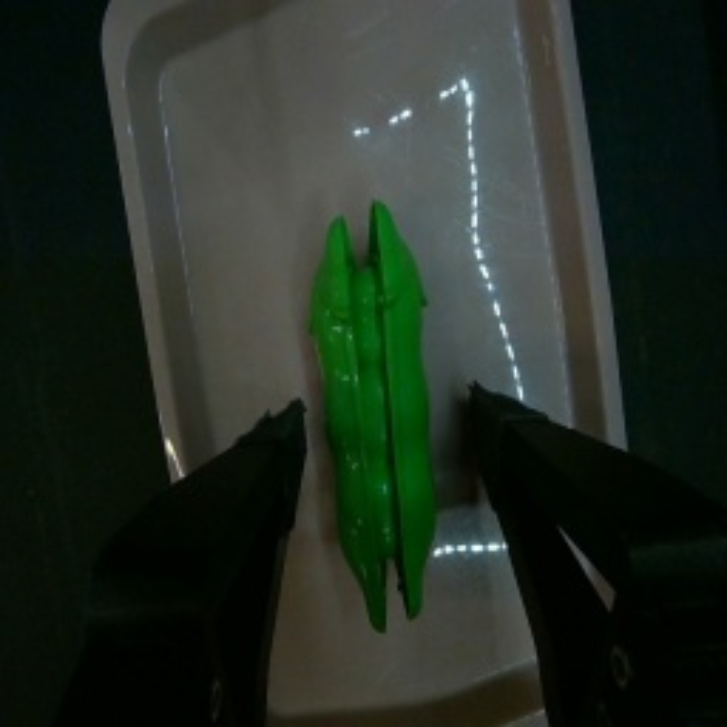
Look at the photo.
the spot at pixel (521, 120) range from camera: 15.1 centimetres
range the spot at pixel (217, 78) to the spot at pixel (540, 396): 13.8 centimetres
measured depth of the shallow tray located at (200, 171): 15.1 centimetres
